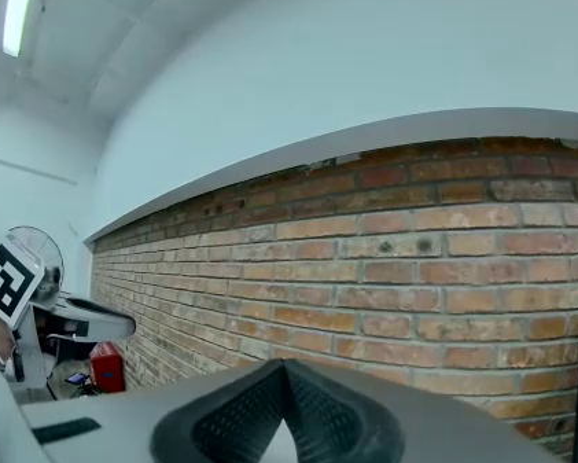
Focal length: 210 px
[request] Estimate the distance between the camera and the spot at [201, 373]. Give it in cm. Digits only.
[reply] 63.4
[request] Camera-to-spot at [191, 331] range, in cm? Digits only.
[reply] 70.1
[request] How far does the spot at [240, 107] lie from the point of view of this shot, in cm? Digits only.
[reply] 56.4
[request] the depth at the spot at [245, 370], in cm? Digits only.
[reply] 8.5
